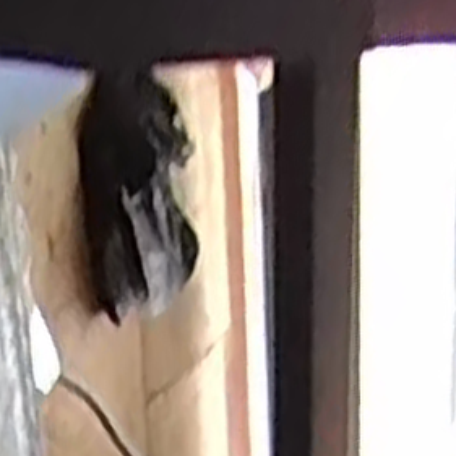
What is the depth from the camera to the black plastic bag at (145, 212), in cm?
92.2
